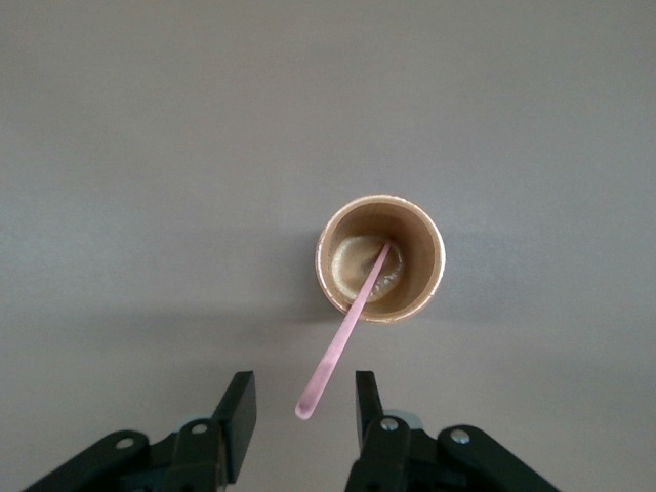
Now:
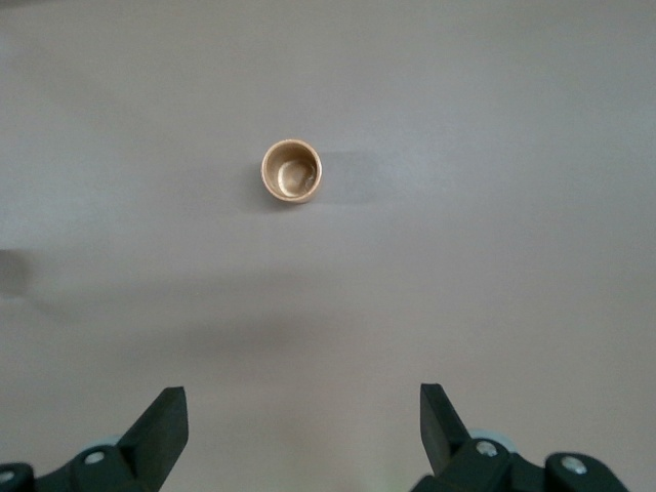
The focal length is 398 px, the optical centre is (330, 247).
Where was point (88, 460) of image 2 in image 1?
on the gripper
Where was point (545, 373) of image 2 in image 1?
out of view
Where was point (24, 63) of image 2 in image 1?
out of view
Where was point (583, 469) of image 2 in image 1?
on the gripper
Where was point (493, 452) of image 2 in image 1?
on the gripper
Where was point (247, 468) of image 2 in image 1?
out of view
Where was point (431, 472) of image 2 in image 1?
on the gripper
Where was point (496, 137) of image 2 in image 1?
out of view
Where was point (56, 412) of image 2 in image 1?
out of view
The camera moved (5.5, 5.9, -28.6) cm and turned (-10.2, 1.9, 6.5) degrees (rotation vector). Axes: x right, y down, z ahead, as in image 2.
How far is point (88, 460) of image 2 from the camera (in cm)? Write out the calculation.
Same point in image 1: it moves with the camera, so can't triangulate
Depth by eye ≈ 10.2 cm
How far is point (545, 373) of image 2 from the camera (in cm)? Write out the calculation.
Same point in image 1: out of view, so can't triangulate
Depth by eye ≈ 67.8 cm
